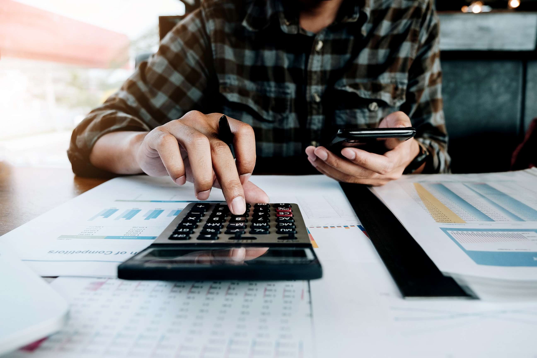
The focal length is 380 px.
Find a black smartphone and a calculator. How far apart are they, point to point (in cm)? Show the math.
Black smartphone: pixel (370, 139), depth ≈ 42.7 cm
Calculator: pixel (229, 247), depth ≈ 28.9 cm
Offset in the image plane ≈ 17.3 cm
Depth offset = 42.7 - 28.9 = 13.8 cm
Distance = √(offset in the image plane² + depth offset²) = √(17.3² + 13.8²) = 22.1 cm
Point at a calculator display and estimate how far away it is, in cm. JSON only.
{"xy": [225, 256], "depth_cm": 27.0}
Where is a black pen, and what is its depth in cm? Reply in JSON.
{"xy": [225, 133], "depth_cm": 39.8}
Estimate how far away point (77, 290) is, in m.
0.26
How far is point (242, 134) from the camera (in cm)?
40.6
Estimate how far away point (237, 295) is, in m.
0.26
